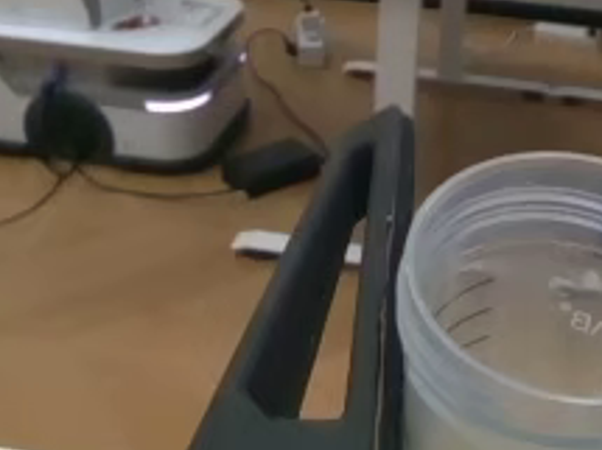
the spot at x=133, y=392 observed depth:
1.46 m
the spot at x=231, y=320/the spot at x=483, y=23 farther from lens:
the spot at x=483, y=23
closest between the spot at x=214, y=247 and the spot at x=110, y=350:
the spot at x=110, y=350
Distance (the spot at x=133, y=392, the spot at x=225, y=199):
0.60 m
camera depth of the spot at x=191, y=294:
1.68 m
true distance the spot at x=110, y=350 to the spot at x=483, y=23:
1.95 m
the spot at x=225, y=199 depth estimate:
1.96 m
